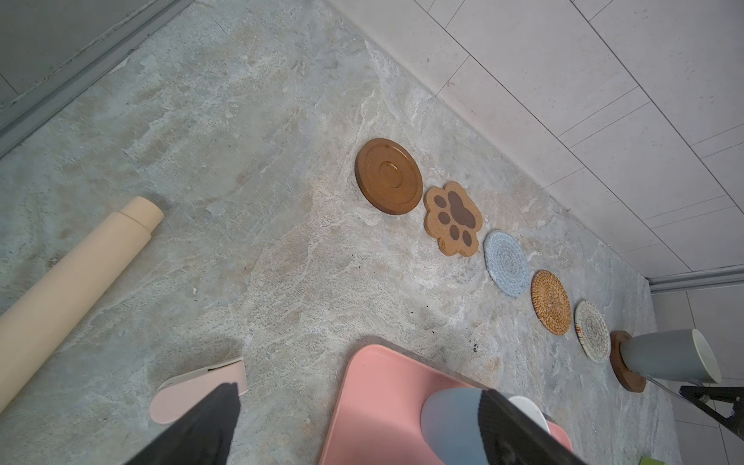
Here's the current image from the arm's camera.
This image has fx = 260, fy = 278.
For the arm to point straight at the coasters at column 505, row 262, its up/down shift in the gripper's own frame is 5.5 inches down.
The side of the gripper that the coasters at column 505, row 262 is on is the right.
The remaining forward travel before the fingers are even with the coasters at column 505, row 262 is 12.5 inches.
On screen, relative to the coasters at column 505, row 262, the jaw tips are lower.
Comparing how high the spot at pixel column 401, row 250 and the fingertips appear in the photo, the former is higher.
